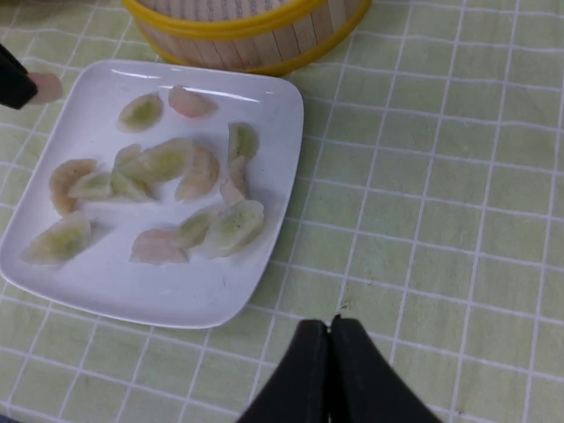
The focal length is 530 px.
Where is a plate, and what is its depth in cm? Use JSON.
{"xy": [190, 295], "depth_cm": 42.9}
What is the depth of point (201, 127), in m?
0.493
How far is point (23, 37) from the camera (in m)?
0.593
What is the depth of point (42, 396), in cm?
42.1
